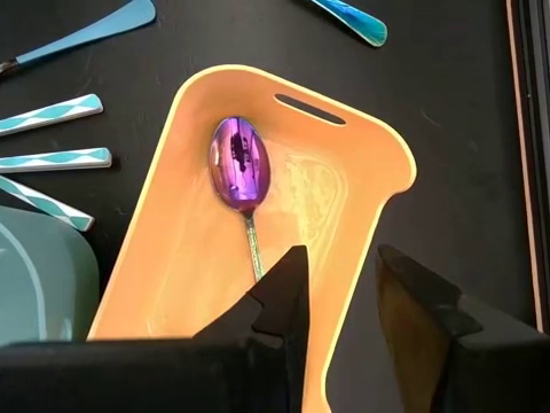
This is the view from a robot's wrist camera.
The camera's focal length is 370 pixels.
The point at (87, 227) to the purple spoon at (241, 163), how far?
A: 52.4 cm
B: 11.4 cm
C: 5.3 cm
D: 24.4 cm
B
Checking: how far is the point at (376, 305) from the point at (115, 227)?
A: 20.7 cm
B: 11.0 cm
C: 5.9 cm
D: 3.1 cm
A
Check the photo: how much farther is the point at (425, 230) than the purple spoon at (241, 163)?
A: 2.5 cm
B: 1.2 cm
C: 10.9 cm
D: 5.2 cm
D
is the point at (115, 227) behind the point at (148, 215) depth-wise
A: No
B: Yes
B
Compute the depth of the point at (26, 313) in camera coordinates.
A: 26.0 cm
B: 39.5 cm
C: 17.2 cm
A
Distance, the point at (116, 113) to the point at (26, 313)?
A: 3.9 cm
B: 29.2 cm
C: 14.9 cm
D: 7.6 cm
C
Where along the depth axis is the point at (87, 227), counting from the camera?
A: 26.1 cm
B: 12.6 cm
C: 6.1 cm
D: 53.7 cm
A
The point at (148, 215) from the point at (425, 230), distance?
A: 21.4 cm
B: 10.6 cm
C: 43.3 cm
A
